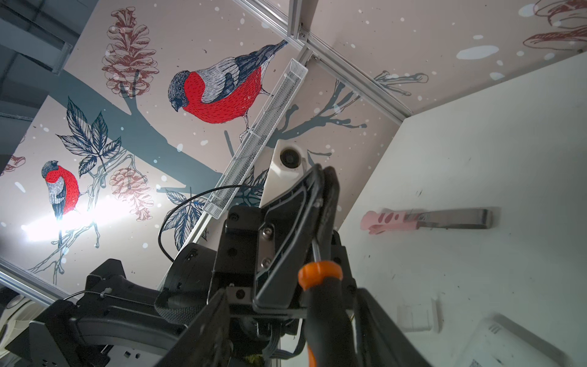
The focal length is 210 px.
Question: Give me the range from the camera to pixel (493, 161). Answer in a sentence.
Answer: In this image, the depth of pixel (493, 161) is roughly 290 millimeters.

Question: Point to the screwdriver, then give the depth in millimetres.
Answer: (320, 305), 78 millimeters

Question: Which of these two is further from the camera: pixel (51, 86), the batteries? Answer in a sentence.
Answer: I don't see the batteries anywhere in the frame.

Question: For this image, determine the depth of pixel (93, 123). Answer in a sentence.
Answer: Looking through the camera, pixel (93, 123) is about 623 millimeters away.

